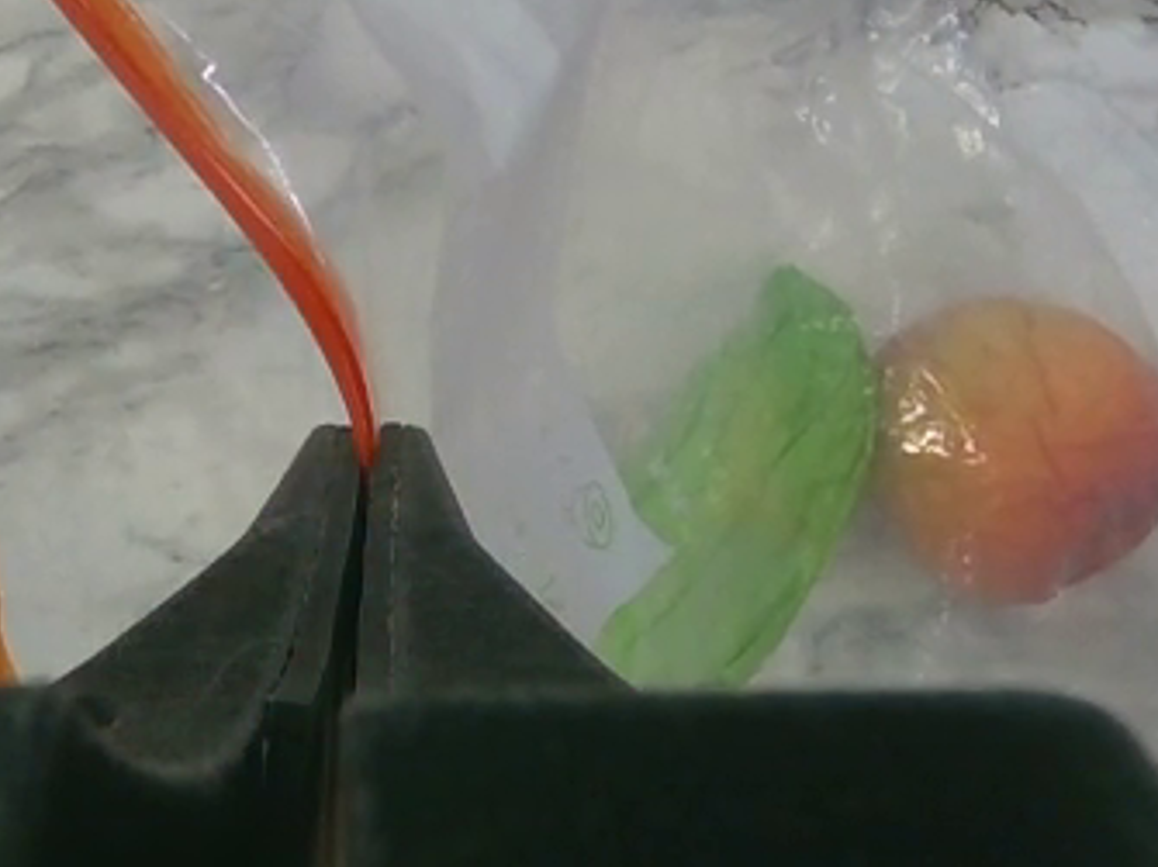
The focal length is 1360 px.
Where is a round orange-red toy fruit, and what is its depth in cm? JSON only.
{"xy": [1031, 430], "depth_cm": 31.7}
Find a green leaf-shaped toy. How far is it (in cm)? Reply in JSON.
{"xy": [748, 478], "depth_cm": 30.4}
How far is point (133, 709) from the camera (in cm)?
7.6
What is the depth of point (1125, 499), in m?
0.31
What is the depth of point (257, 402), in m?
0.37
